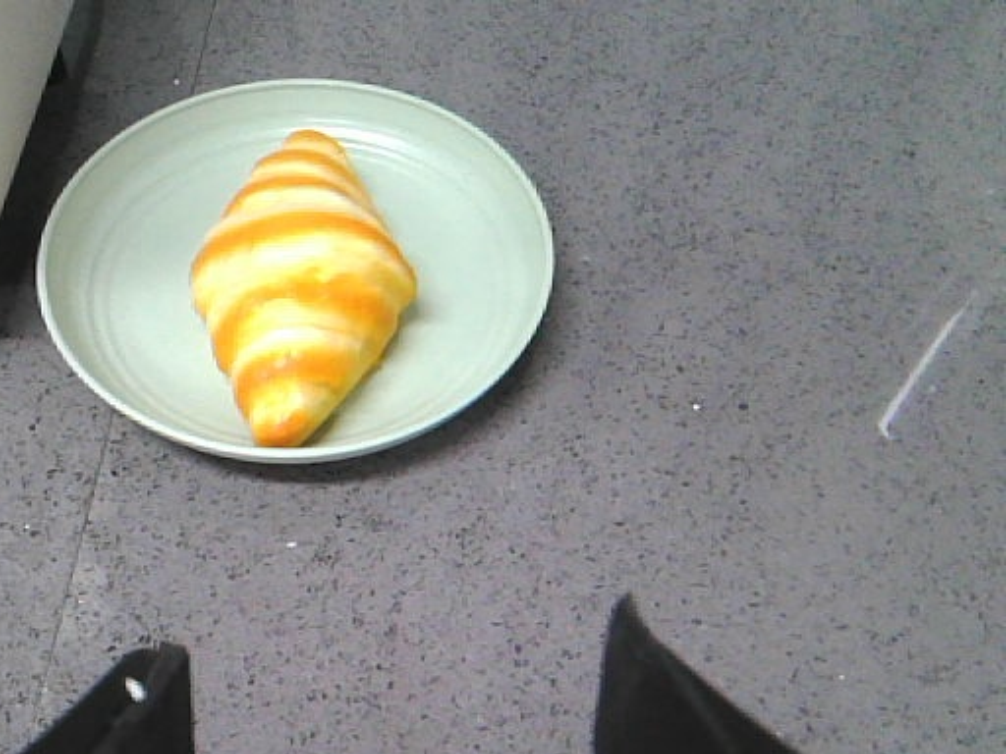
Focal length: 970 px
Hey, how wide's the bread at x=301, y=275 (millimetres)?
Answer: Close to 74 millimetres.
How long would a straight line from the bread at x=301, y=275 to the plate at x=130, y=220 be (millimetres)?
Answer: About 106 millimetres, straight-line.
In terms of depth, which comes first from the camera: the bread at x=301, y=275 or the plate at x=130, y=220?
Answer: The bread, I think.
